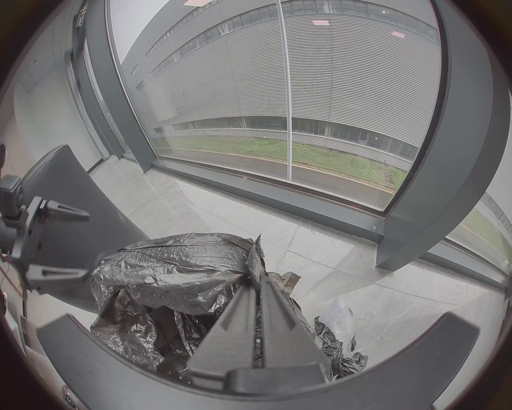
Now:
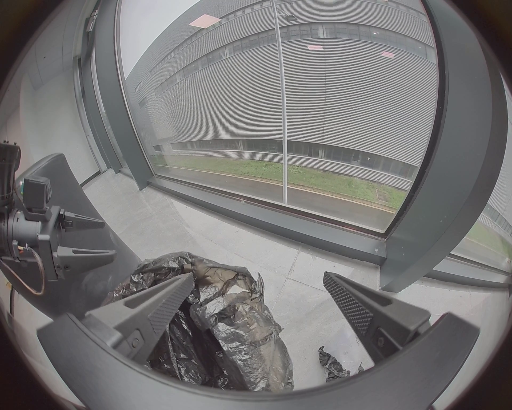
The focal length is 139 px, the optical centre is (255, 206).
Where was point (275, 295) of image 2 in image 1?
[275, 266]
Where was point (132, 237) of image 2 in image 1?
[139, 218]
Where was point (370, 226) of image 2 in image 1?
[370, 204]
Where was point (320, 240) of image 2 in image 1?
[319, 215]
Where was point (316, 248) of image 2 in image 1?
[315, 223]
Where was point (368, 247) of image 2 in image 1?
[367, 225]
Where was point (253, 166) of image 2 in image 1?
[254, 142]
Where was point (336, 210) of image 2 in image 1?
[336, 186]
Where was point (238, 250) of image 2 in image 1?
[241, 225]
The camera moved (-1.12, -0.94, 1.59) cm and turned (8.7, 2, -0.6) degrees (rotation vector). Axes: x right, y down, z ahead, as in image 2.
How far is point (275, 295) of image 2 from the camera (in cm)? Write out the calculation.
Match in image 1: (275, 266)
Lens distortion: too large to triangulate
Estimated depth ≈ 30.7 cm
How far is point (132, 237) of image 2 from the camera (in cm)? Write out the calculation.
Match in image 1: (139, 218)
Lens distortion: too large to triangulate
Estimated depth ≈ 50.8 cm
